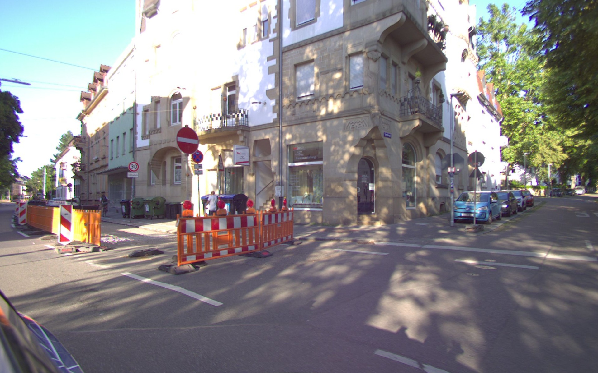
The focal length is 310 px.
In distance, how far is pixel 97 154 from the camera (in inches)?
1388

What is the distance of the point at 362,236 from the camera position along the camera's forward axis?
11370 millimetres

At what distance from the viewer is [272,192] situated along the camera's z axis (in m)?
18.0

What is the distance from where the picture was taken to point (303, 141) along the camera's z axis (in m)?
14.8

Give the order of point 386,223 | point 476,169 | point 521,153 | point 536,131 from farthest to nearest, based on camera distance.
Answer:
point 521,153 → point 536,131 → point 386,223 → point 476,169

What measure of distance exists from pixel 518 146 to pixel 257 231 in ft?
150

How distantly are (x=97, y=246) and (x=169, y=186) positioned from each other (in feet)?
40.9

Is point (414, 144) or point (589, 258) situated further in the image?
point (414, 144)

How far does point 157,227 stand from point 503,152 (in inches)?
1634

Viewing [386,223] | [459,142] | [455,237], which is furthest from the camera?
[459,142]

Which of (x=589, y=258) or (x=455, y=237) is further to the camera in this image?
(x=455, y=237)

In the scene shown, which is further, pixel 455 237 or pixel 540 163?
pixel 540 163

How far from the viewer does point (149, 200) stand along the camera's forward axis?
22.6 metres

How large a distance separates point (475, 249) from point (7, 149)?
45815mm

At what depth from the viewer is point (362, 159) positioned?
13.7 m

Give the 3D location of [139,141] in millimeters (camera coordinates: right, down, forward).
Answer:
(-11842, -3229, 23711)

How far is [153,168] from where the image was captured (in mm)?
21324

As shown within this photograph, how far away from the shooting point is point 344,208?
44.2ft

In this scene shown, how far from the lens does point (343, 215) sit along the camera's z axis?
44.2ft

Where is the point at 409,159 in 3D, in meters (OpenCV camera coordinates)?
(6.39, -1.37, 17.22)

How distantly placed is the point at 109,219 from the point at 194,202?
15.6 meters

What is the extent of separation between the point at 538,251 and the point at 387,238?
427 cm

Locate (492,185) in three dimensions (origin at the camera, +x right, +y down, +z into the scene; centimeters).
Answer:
(2173, 2, 3403)
